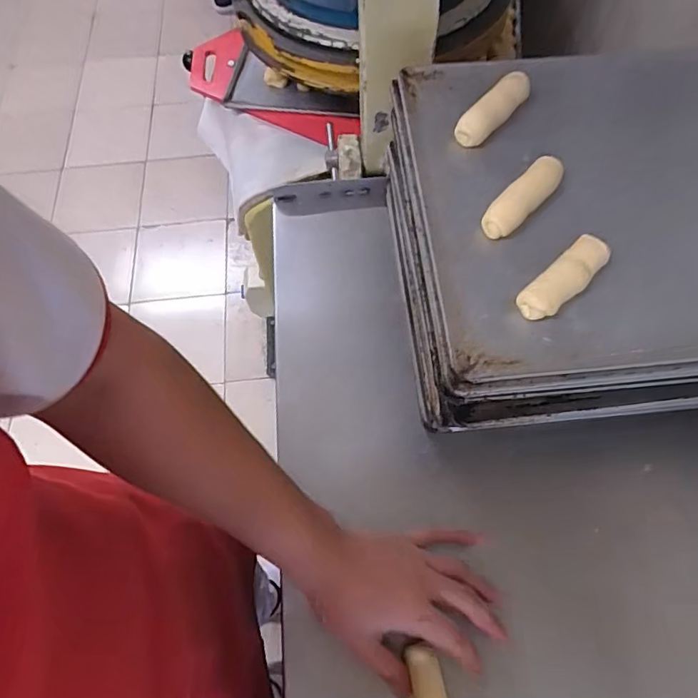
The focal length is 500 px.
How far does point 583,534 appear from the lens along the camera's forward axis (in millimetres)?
479

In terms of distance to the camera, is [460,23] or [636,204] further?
[460,23]

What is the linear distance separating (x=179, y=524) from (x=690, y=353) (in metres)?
0.442

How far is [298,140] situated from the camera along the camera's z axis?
2.529 ft

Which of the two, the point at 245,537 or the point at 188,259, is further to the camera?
the point at 188,259

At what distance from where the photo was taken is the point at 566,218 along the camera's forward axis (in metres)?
0.437

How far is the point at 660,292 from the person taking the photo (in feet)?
1.339

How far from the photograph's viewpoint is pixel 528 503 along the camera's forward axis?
0.492 metres

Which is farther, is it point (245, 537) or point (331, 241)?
point (331, 241)

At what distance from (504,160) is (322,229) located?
0.258 m

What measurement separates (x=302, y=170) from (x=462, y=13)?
0.974ft

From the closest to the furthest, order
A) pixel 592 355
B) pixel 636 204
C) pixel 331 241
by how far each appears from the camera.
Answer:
pixel 592 355
pixel 636 204
pixel 331 241

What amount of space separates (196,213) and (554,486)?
5.234 ft

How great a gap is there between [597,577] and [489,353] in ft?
0.852

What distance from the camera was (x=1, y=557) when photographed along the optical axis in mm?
205

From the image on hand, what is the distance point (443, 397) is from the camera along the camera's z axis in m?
0.399

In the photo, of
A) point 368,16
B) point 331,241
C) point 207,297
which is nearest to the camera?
point 368,16

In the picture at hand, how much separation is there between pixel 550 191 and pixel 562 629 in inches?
15.35

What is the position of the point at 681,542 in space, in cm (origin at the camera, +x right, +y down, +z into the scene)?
(31.0, 18.0, 46.7)

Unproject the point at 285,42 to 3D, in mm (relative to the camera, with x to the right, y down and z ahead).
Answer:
(-85, -411, 672)

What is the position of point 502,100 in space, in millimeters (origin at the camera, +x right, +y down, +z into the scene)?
(144, -233, 471)

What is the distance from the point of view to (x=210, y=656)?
0.424 metres

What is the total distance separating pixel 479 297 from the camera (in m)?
0.400
